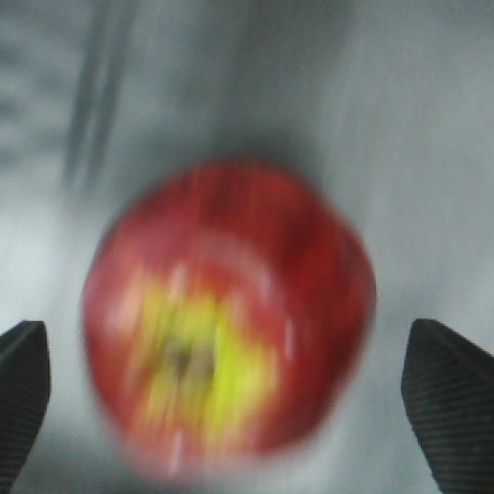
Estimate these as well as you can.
[request] Before I do anything, I need to know how wide the apple at [230, 295] is.
[1] 3.2 inches [2] 5.5 inches [3] 9.7 inches [4] 1.8 inches
[reply] 1
[request] What depth does the camera see the apple at [230, 295] at?
[1] 7.1 inches [2] 4.6 inches
[reply] 2
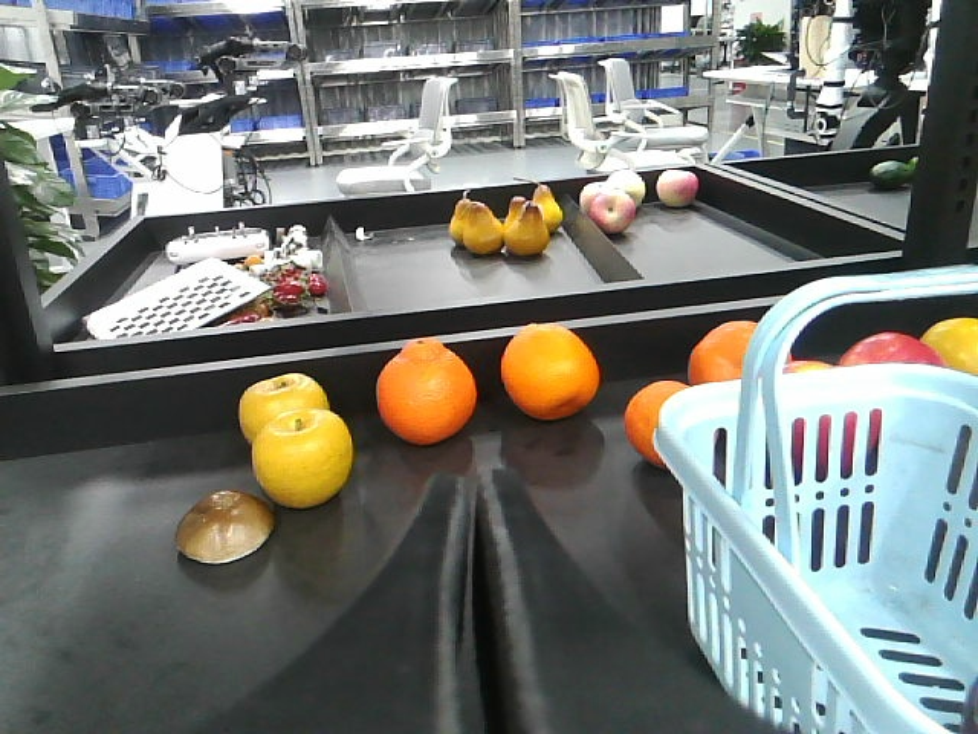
[request] What depth does the camera see the handle at [827, 294] at?
[1] 12.4 inches [2] 6.3 inches
[reply] 1
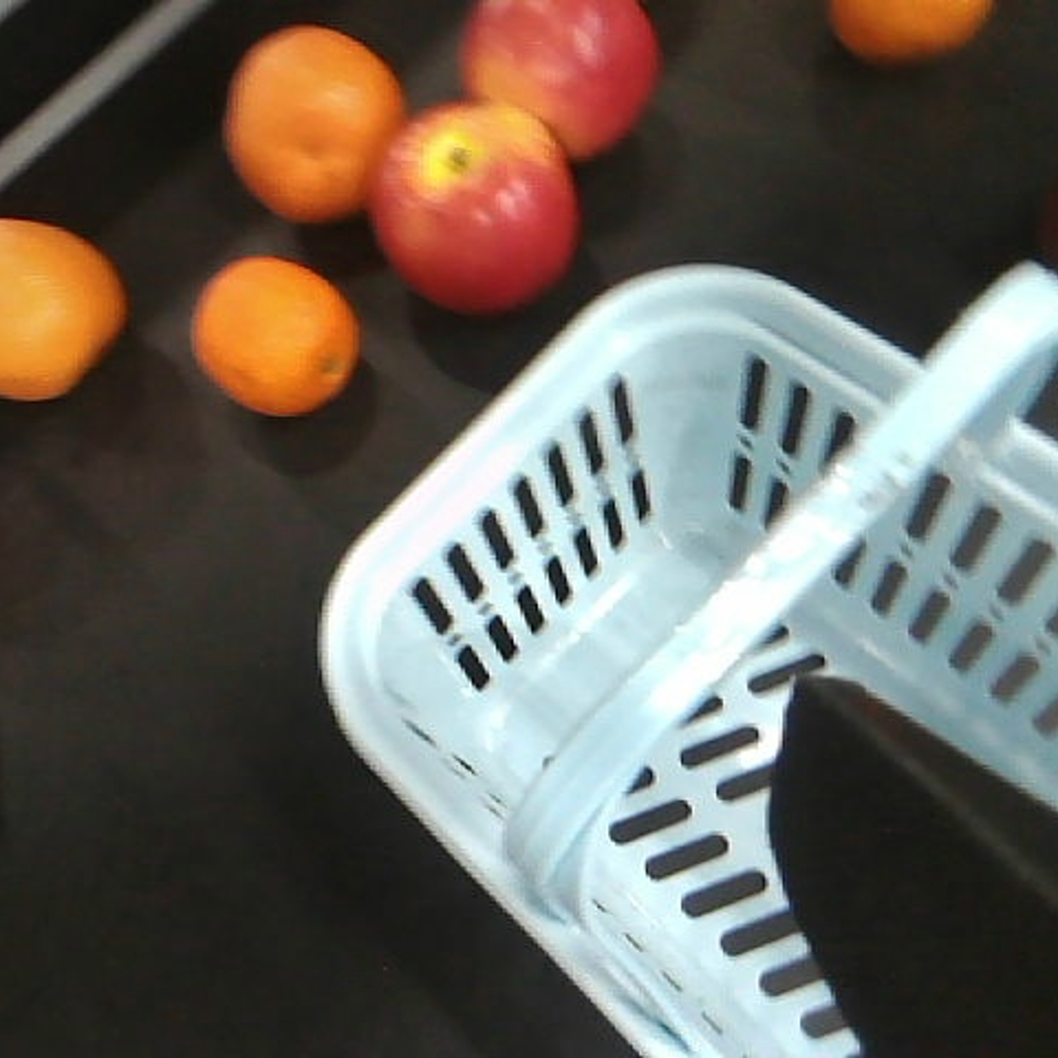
[request] What depth does the camera see the handle at [1028, 318] at?
[1] 8.1 inches [2] 16.2 inches
[reply] 1
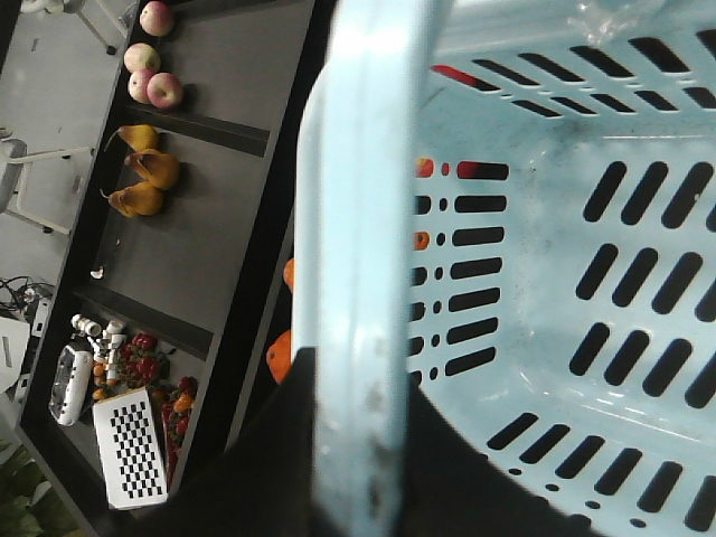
[request] What depth does the camera see the basket at [553, 313] at?
[1] 11.7 inches [2] 5.7 inches
[reply] 1
